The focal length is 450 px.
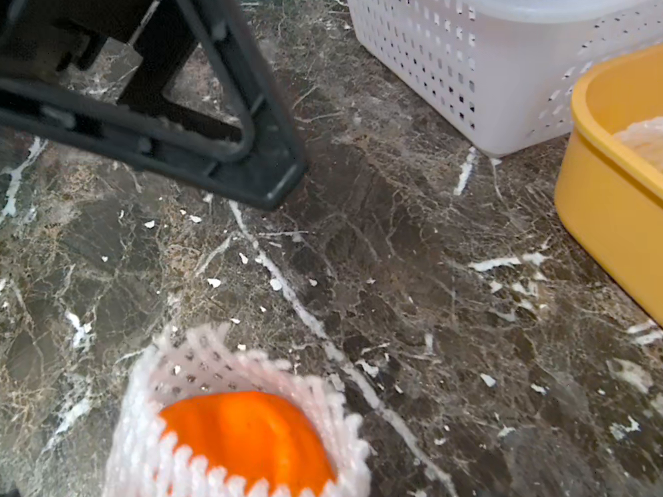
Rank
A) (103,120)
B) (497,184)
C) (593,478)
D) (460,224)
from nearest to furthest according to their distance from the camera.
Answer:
(103,120) < (593,478) < (460,224) < (497,184)

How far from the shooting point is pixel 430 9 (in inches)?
11.10

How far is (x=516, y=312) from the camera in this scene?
0.796ft

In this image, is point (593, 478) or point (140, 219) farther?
point (140, 219)

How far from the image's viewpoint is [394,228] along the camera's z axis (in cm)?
28.0

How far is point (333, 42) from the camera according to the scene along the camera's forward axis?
1.422 feet

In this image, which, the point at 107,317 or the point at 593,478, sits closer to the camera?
the point at 593,478

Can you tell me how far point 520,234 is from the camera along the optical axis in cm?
27.7

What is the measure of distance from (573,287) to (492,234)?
46mm

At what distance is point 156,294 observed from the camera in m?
0.245

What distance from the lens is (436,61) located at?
0.307m

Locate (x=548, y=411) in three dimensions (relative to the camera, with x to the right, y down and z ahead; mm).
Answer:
(89, 65, 211)

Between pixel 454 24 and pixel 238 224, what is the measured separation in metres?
0.161

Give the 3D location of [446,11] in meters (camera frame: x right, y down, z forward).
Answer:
(0.060, -0.122, 0.267)

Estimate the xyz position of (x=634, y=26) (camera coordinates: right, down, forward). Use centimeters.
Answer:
(14.2, -10.0, 25.2)

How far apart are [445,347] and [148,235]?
0.185 meters

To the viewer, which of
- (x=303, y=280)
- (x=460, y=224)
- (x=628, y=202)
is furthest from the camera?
(x=460, y=224)

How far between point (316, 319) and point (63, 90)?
0.564ft

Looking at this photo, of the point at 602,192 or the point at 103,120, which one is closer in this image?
the point at 103,120

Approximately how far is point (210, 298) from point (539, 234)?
0.187 meters

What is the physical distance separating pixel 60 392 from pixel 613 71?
0.315 metres

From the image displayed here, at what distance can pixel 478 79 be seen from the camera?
0.903 feet

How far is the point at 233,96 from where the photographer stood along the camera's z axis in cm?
9.5
